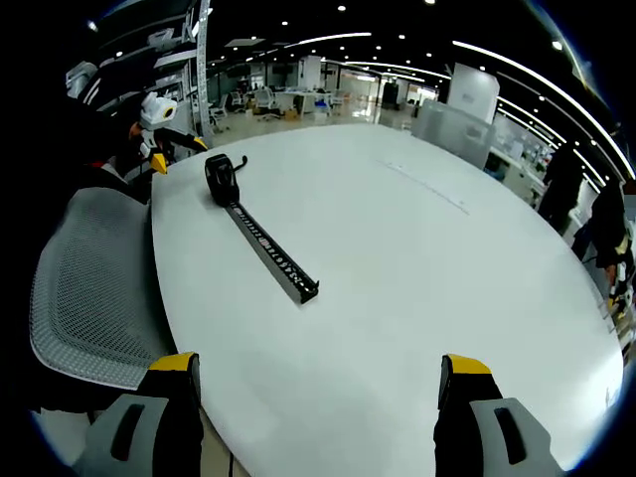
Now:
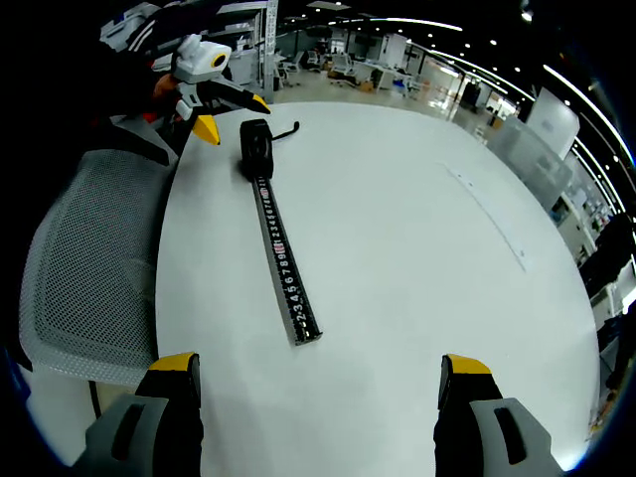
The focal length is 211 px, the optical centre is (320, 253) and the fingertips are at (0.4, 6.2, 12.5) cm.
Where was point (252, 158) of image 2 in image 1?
[222, 185]
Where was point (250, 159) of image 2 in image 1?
[220, 187]
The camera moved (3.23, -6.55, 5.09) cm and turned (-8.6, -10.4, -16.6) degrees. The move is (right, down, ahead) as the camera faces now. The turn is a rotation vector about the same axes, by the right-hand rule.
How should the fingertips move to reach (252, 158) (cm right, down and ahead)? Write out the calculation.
Same point in image 1: (222, 185)
Lens distortion: too large to triangulate
Depth ~ 27.2 cm
Right of the camera ~ -9.7 cm
Down from the camera ~ -13.7 cm
From the fingertips = (right, down, depth) - fingertips = (-9.7, -13.7, 27.2) - (0.4, 6.2, 12.5) = (-10.1, -19.9, 14.7) cm
Between the fingers? no
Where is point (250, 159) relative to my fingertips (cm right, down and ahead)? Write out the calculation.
Same point in image 1: (220, 187)
Lens distortion: too large to triangulate
Depth ~ 27.3 cm
Right of the camera ~ -10.0 cm
Down from the camera ~ -13.6 cm
From the fingertips = (right, down, depth) - fingertips = (-10.0, -13.6, 27.3) - (0.4, 6.2, 12.5) = (-10.4, -19.8, 14.8) cm
Between the fingers? no
